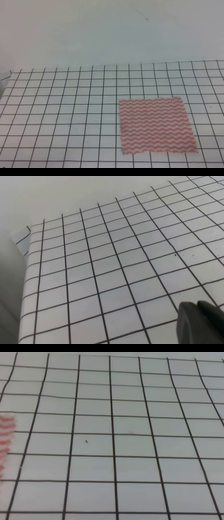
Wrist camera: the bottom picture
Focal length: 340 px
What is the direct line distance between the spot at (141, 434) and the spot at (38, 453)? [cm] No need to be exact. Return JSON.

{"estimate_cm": 14}

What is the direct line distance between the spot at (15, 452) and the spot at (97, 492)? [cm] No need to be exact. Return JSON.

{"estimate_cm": 11}

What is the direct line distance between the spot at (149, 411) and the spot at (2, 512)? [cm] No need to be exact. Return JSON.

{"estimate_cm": 25}

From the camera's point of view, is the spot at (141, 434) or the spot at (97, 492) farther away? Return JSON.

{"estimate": "spot at (141, 434)"}

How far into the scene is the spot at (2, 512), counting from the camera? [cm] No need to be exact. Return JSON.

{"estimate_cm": 32}

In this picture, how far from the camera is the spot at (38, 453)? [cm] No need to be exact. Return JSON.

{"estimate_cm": 39}

